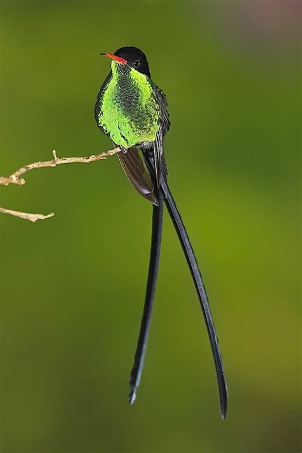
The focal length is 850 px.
Depth estimate for the hummingbird, please. Measure in centimetres. Answer: 44.4 cm.
